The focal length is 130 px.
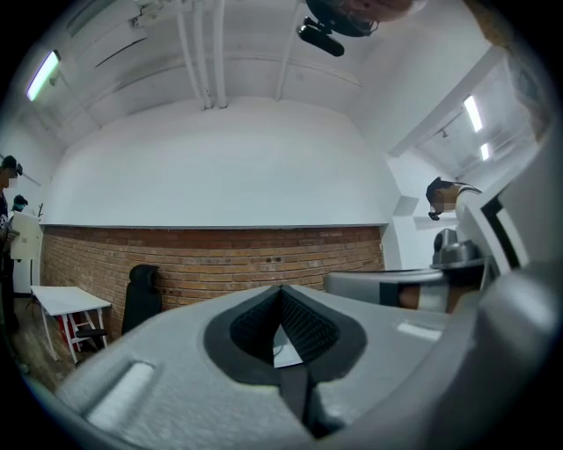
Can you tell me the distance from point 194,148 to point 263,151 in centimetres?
61.4

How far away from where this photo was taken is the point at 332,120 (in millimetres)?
1425

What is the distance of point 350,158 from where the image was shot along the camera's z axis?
4.085 feet

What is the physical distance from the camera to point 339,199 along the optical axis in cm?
105.9

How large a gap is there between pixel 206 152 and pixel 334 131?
4.654 ft

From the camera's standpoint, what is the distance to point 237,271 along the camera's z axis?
88.6 cm

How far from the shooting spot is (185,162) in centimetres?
89.7

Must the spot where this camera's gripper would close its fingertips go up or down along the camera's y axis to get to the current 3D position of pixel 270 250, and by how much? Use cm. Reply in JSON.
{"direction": "down", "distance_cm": 15.3}

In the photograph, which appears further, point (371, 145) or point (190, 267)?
point (371, 145)

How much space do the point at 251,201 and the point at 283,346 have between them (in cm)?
86.7

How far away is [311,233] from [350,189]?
548 mm

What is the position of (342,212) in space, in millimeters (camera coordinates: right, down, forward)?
(491, -91, 1030)

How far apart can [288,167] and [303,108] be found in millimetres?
1108

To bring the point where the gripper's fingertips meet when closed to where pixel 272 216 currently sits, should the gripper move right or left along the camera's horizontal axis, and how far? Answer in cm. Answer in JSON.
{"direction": "left", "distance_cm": 7.9}

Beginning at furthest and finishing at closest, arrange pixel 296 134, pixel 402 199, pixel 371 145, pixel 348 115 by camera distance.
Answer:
pixel 348 115 → pixel 371 145 → pixel 296 134 → pixel 402 199

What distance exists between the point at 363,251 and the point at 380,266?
0.271 meters

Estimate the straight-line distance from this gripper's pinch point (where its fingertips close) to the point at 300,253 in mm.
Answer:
928

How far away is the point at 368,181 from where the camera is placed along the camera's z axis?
3.948 ft

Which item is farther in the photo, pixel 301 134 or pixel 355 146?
pixel 355 146

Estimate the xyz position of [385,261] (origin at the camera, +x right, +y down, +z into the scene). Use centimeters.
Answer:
(105.1, 39.1, 112.9)

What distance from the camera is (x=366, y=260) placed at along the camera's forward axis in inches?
43.55

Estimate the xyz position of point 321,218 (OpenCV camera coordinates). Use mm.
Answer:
(293, -37, 978)

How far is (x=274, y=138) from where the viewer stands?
1121mm

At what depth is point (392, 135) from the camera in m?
1.005

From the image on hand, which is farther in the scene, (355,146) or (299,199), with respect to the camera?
(355,146)

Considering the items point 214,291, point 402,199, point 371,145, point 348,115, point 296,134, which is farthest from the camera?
point 348,115

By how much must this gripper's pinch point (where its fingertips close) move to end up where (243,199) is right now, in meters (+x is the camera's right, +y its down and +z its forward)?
(-0.285, -0.224, 0.796)
